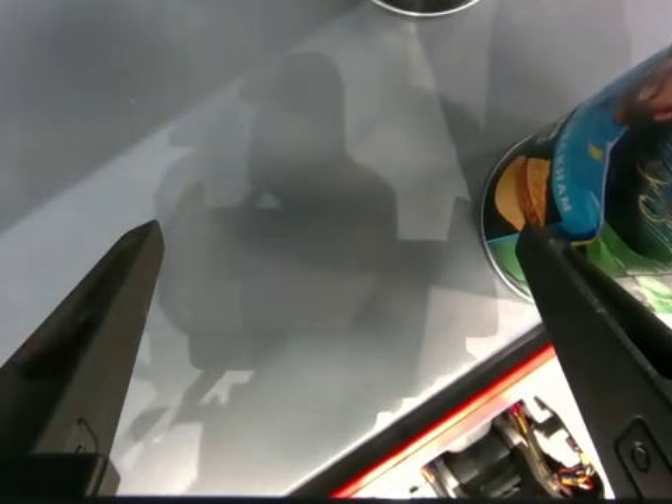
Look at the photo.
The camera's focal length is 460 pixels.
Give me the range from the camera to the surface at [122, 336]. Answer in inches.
Approx. 3.9 inches.
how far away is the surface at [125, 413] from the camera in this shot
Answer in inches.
Approx. 6.3 inches.
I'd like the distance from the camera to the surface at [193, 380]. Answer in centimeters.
Approx. 16.1 centimeters.
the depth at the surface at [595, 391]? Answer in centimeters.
Approx. 9.6 centimeters.
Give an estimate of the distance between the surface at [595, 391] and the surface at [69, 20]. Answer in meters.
Approx. 0.212 meters.
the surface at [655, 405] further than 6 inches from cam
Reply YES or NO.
NO.
